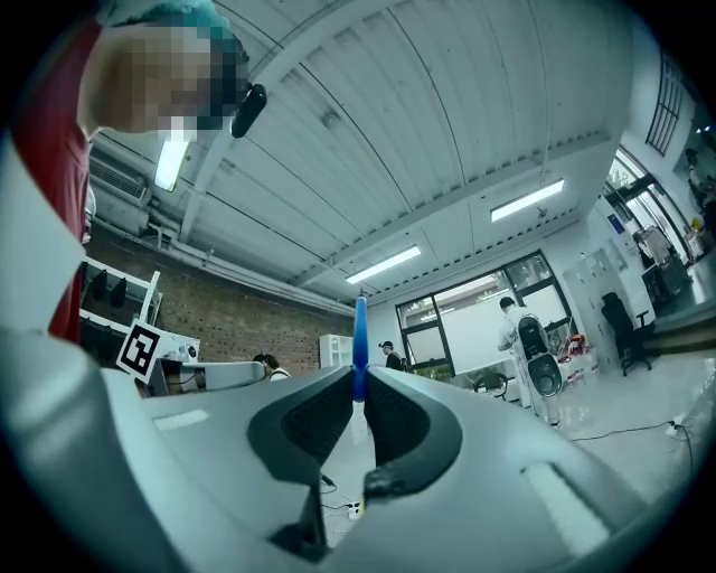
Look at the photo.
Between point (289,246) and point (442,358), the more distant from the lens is point (442,358).
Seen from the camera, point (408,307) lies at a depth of 3.86 m.
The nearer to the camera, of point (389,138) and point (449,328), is point (389,138).
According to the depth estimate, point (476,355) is 2.74 m from the camera.
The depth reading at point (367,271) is 2.38 m.
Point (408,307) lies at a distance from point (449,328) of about 1.04 m.
